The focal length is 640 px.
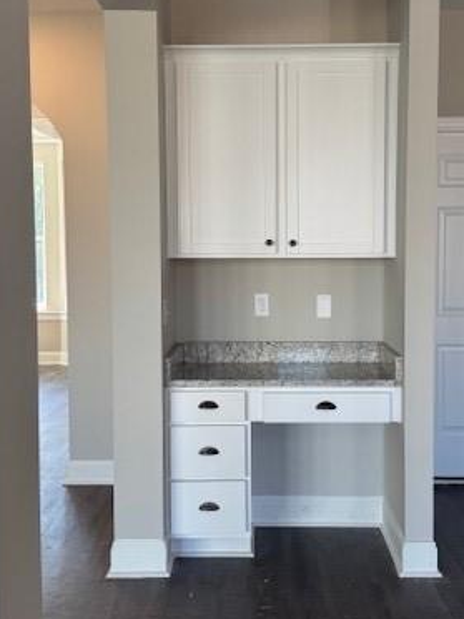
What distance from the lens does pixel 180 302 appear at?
3.43m

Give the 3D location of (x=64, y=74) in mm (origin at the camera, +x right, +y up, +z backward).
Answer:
(-1044, 1467, -3987)

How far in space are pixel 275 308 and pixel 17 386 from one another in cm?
237

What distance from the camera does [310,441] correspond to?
345cm

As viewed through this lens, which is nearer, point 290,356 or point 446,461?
point 290,356

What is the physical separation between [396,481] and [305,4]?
2.43 meters

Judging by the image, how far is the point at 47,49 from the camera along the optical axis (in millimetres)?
3964

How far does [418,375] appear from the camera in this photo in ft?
9.35

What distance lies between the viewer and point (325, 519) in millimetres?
3450

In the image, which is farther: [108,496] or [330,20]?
[108,496]

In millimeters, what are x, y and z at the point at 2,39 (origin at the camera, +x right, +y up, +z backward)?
(-379, 448, -1061)

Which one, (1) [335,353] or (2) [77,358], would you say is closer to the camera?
(1) [335,353]

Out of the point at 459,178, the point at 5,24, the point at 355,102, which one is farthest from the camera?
the point at 459,178

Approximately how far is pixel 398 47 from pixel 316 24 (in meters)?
0.54

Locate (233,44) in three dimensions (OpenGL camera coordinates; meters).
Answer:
(0.01, 1.36, -3.25)

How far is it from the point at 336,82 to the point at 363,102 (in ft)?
0.52

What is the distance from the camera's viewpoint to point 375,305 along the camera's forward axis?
340 centimetres

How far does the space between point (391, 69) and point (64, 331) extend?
6332mm

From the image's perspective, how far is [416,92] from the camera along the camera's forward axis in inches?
107

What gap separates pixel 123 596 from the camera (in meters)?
2.80

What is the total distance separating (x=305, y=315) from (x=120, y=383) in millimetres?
1063

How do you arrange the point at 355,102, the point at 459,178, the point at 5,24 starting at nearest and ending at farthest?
the point at 5,24 < the point at 355,102 < the point at 459,178

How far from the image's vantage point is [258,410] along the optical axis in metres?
2.97
